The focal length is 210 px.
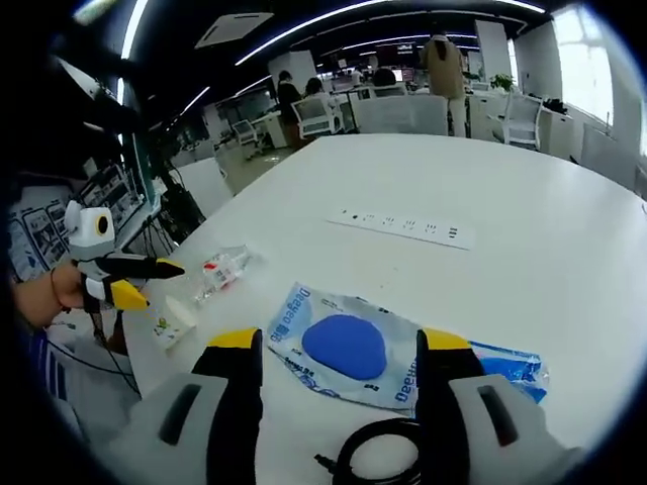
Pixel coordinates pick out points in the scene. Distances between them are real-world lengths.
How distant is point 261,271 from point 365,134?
0.80 m

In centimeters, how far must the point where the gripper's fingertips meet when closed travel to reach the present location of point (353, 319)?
14.3

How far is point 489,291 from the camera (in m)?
0.24

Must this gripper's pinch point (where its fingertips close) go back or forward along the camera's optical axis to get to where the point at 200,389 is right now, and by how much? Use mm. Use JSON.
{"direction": "back", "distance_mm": 81}

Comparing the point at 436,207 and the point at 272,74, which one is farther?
the point at 272,74

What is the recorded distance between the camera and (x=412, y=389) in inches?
6.56

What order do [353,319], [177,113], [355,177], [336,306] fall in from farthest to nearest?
[177,113]
[355,177]
[336,306]
[353,319]

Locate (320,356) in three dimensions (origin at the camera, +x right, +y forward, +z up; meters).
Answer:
(-0.017, 0.232, -0.148)

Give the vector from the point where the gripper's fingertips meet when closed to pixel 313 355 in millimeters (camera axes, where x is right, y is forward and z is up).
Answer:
(-38, 108, -93)

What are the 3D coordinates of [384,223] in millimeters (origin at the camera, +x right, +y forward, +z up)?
(95, 404, 23)

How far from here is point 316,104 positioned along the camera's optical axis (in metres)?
2.48

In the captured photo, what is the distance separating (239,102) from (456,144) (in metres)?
5.50

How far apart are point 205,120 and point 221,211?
5087mm

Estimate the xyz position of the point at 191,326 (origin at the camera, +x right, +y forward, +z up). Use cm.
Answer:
(-26.0, 29.5, -16.5)

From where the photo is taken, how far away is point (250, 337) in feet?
0.29

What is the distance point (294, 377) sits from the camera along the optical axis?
0.22 meters

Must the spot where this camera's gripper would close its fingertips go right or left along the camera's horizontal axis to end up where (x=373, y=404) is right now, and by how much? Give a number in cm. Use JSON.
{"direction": "right", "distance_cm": 3.0}

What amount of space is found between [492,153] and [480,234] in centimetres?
45.6

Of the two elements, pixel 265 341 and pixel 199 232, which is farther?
pixel 199 232

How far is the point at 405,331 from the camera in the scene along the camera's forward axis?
0.23 m

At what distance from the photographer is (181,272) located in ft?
0.80

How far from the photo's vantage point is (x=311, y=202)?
1.745 ft

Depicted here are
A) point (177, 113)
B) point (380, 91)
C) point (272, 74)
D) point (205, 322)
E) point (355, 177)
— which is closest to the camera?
point (205, 322)

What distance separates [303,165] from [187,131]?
500.2cm

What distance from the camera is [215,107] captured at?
3.96m

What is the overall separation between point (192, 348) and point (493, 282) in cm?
50.7

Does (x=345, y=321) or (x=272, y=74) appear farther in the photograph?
(x=272, y=74)
